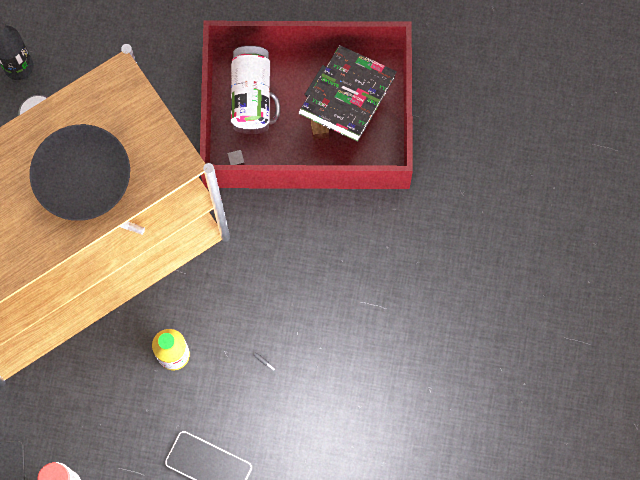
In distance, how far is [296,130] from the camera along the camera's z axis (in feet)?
10.398

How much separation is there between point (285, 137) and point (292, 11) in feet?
0.875

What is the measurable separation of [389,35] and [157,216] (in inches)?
24.01

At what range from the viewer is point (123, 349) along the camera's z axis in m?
3.064

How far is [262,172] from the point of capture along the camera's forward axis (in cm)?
304.1

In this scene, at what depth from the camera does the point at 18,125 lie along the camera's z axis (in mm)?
2700

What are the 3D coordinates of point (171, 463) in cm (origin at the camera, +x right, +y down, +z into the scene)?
(-27.6, 41.6, 300.1)

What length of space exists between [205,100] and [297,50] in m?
0.254

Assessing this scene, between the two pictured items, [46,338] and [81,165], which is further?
[46,338]

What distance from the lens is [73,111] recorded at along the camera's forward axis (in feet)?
8.878

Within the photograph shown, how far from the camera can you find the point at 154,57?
10.539ft

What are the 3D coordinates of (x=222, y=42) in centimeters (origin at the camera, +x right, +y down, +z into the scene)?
(-19.2, -39.0, 318.4)

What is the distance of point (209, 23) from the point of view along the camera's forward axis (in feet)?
10.175

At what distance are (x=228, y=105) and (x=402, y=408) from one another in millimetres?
688

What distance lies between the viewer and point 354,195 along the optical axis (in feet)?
10.296

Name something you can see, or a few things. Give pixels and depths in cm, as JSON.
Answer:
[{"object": "bottle", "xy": [170, 349], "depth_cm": 293.9}, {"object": "block", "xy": [319, 130], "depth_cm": 313.6}]

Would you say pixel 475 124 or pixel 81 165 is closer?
pixel 81 165
